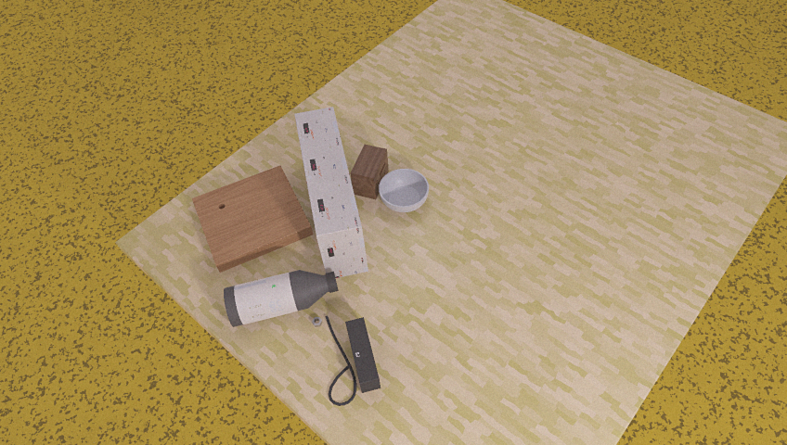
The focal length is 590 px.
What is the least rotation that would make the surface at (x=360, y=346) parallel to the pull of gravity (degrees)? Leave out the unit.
90
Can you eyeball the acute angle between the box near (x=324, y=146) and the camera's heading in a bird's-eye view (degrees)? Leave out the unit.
9
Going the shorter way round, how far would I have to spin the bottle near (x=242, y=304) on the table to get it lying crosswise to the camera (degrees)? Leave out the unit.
15
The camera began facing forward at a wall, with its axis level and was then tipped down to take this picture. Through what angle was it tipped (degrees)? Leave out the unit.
54
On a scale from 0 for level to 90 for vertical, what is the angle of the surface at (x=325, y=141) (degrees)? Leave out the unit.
0
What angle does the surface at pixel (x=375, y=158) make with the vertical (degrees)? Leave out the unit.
90
